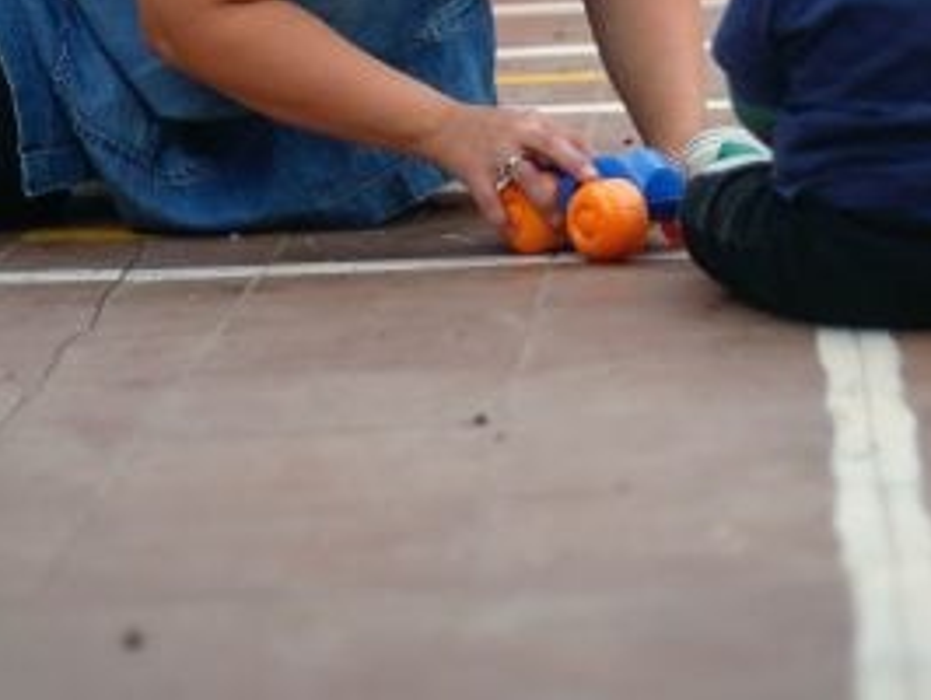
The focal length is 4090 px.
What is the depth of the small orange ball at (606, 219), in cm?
510.5
